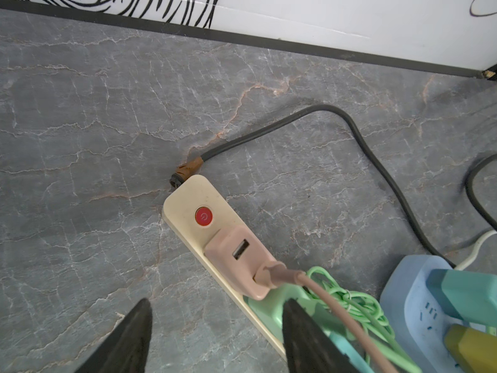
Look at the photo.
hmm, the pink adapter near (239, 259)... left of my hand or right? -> right
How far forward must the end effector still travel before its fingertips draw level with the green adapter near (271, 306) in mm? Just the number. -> 20
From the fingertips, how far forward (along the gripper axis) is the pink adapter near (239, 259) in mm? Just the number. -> 32
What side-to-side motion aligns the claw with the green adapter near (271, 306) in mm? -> right by 31
